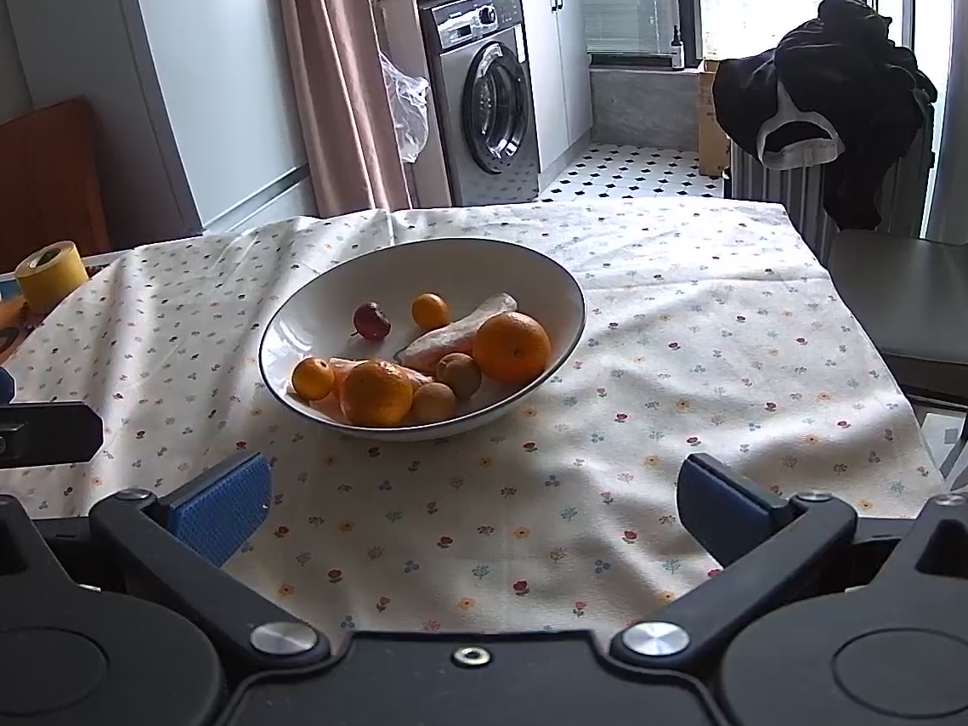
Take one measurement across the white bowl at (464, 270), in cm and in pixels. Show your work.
Physical span: about 20.2 cm
Edge pixels: (259, 362), (584, 319)
Apparent span = sqrt((584 - 259)^2 + (362 - 319)^2) = 328 px
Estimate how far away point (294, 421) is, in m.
0.39
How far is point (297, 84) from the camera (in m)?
1.27
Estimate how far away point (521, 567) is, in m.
0.28
